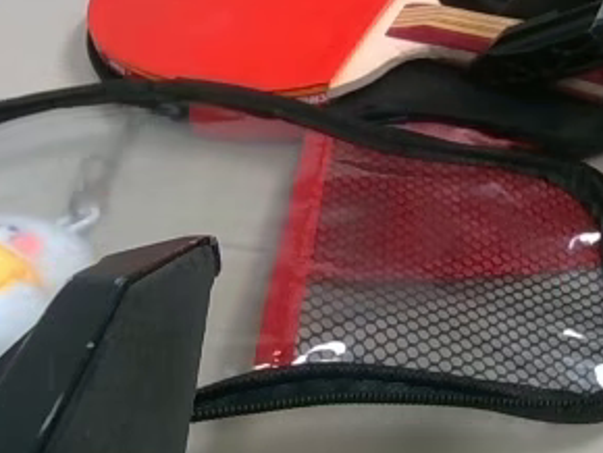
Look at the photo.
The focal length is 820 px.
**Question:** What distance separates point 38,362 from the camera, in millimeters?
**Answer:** about 71mm

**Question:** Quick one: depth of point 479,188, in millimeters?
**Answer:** about 284mm

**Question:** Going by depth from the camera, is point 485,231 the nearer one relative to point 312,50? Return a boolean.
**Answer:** true

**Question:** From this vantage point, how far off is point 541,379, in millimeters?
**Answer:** about 228mm

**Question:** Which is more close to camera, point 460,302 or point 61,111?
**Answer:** point 460,302

